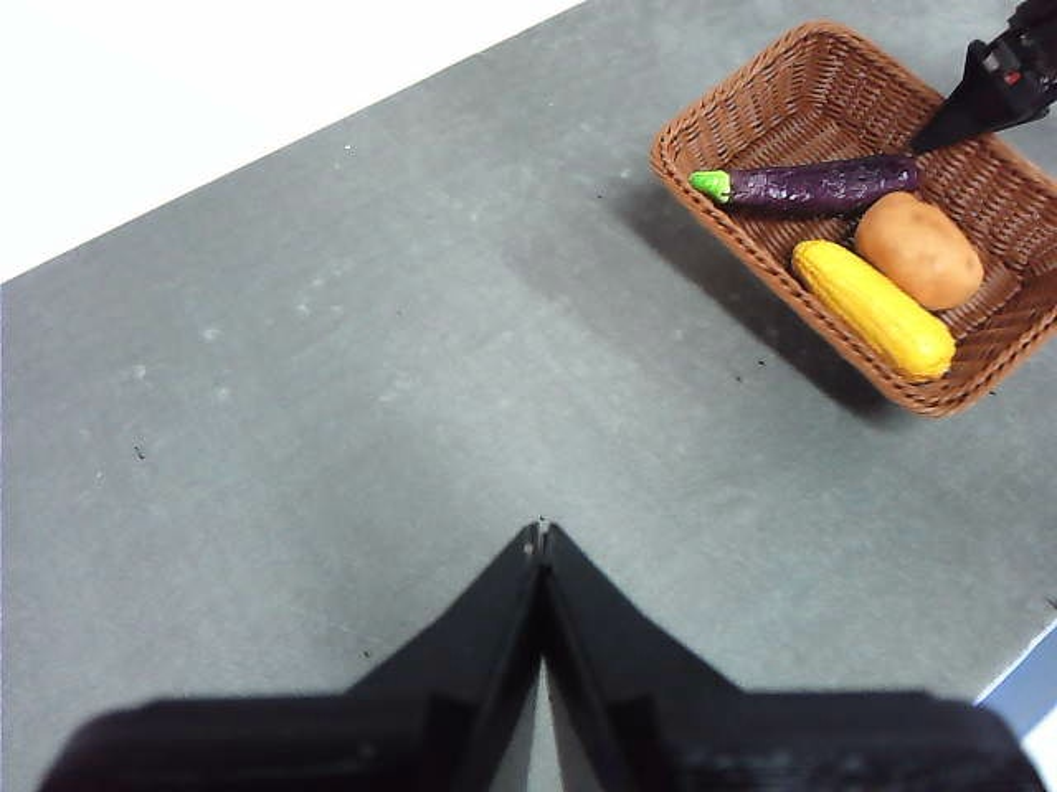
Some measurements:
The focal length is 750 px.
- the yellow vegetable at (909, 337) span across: 4.3 centimeters
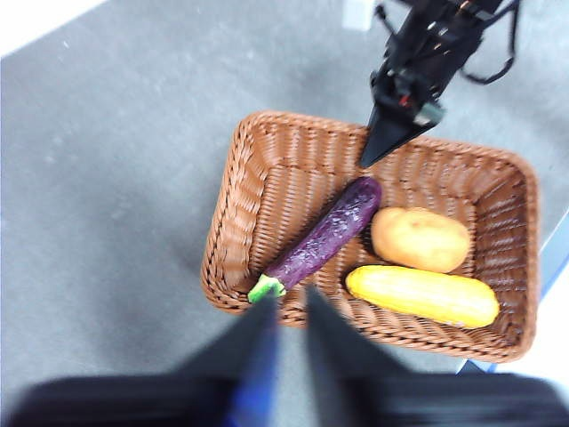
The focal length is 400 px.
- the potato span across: 6.2 centimeters
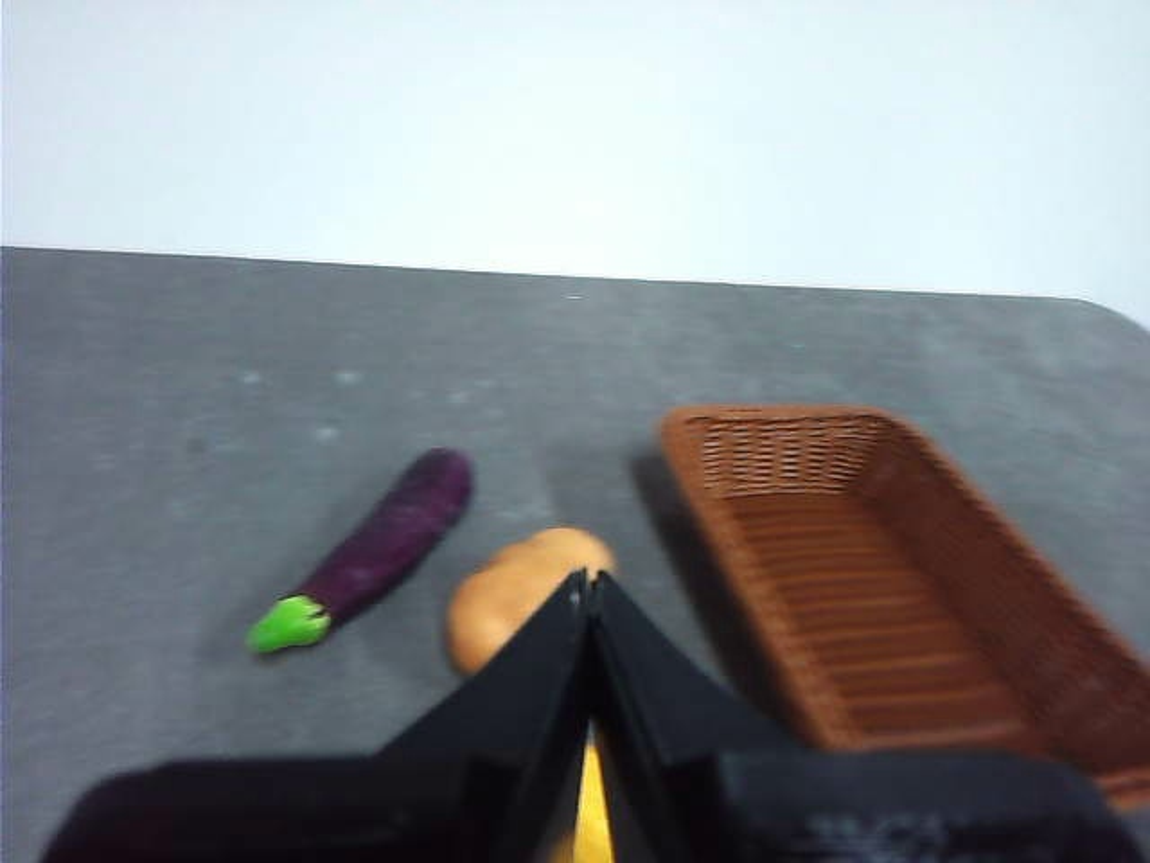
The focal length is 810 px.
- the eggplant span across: 3.4 centimeters
